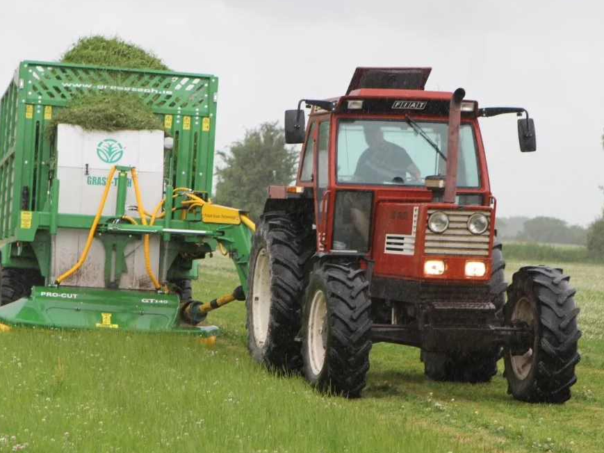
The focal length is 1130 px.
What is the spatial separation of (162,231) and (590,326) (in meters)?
7.94

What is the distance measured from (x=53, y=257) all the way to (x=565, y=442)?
7873 mm

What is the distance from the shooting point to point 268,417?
7.81 m

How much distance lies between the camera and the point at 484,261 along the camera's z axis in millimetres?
9493

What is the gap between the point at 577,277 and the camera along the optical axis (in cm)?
4304

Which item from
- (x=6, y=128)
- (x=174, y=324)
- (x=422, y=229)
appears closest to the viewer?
(x=422, y=229)

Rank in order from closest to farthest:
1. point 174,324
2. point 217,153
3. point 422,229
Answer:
1. point 422,229
2. point 174,324
3. point 217,153

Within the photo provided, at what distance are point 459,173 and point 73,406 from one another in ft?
14.0

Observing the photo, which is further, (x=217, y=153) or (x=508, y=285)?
(x=217, y=153)

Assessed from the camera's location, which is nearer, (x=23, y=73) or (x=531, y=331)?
(x=531, y=331)

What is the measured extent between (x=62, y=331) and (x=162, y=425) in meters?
5.61

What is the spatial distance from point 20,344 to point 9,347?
0.98 ft

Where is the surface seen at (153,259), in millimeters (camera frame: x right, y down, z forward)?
(-1842, 411, 14158)

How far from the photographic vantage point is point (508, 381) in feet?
33.4

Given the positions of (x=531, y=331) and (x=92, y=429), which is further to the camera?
(x=531, y=331)

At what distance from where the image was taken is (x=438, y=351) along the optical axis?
9.60 m

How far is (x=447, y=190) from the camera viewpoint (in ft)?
31.6

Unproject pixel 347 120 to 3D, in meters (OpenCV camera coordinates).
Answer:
(0.42, -0.98, 10.50)

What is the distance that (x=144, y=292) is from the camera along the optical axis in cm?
1363

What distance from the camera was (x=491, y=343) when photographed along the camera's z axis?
9634 mm

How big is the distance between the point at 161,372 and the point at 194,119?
563 cm

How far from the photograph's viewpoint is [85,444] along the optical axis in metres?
6.50

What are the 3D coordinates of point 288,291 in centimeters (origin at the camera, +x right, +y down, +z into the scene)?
(-13, 62, 1077)
